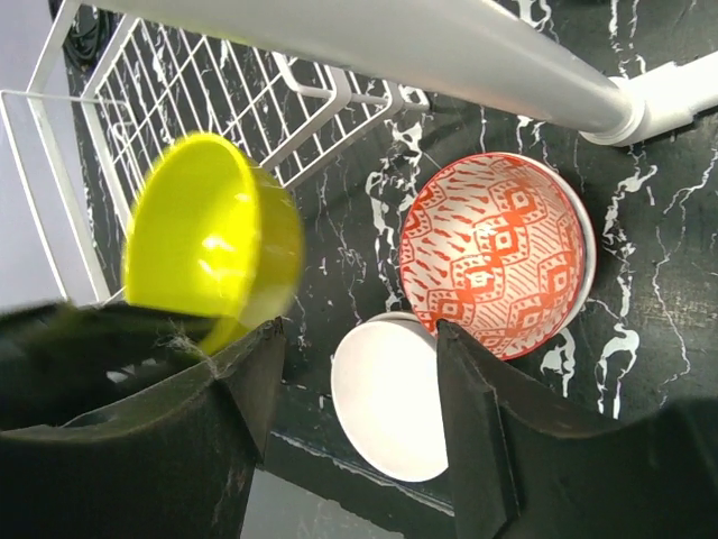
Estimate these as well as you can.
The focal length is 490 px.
What's the distance to pixel x=576, y=451 from the camera position, in centimeters?
4
Work out whether pixel x=215, y=102 or pixel x=10, y=405 is the more distant one.
pixel x=215, y=102
How much greater is the camera distance to pixel x=172, y=109 than to pixel x=544, y=42, in centimeters?
43
Give me the range from the camera to pixel x=536, y=307. Measure in centimeters.
29
